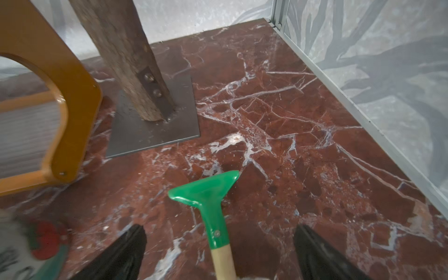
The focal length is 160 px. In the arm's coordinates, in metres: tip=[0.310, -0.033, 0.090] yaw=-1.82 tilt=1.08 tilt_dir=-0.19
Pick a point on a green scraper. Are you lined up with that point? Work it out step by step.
Green scraper: pixel (206, 193)
Going straight down, the gripper lands at: (226, 239)
Offset right in the image ≈ -0.018 m
Offset up in the image ≈ 0.036 m
Image right, in the arm's axes = (cos(yaw), sin(yaw)) = (cos(-1.82), sin(-1.82)) = (-0.247, -0.969)
Image up, in the arm's axes = (-sin(yaw), cos(yaw)) = (0.969, -0.247)
Move = offset right · image right + offset up · image up = -0.018 · (-0.247, -0.969) + 0.036 · (0.969, -0.247) = (0.039, 0.009) m
Goal = tip + move = (0.310, -0.033) + (0.039, 0.009) = (0.349, -0.024) m
Distance to move = √(0.039² + 0.009²) = 0.040 m
Lined up (within 0.02 m)? 0.040 ≥ 0.02, so no
